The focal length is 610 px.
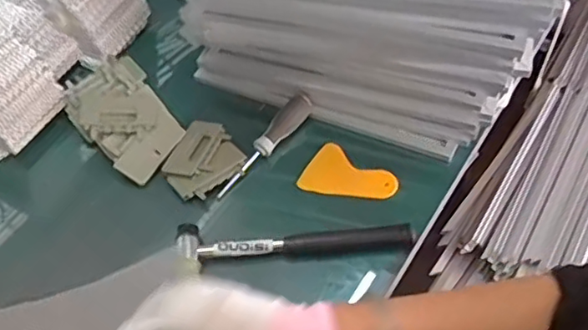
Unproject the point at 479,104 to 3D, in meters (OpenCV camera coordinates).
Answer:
(0.198, -0.063, 0.655)

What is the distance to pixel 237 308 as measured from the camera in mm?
443

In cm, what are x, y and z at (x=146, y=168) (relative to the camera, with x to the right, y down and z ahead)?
(-16.7, 0.5, 70.0)

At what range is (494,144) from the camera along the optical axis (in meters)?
1.026

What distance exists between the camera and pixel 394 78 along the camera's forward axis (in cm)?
66.0

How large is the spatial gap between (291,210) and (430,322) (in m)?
0.445

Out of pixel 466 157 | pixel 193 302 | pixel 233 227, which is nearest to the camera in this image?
pixel 193 302

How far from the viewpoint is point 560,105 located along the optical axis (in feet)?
3.026

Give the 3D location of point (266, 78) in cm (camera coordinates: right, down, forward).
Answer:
(-3.1, -10.2, 74.3)

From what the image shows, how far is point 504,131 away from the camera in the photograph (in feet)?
3.322

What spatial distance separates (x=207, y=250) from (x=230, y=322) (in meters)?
0.193

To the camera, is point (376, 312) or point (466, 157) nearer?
point (376, 312)

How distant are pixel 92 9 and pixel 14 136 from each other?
0.630 ft

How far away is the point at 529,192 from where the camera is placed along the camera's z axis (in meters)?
0.999

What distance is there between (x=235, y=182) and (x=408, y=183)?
23.0cm

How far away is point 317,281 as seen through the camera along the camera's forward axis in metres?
0.611

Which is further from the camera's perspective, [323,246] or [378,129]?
[378,129]

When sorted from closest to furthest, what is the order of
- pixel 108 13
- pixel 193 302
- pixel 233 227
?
pixel 193 302
pixel 108 13
pixel 233 227

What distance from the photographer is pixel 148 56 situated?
0.907 meters

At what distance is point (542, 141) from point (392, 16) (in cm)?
48.8

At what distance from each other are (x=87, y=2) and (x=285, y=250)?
410mm

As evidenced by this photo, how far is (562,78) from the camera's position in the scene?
3.052 ft

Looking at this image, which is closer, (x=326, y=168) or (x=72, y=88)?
(x=326, y=168)
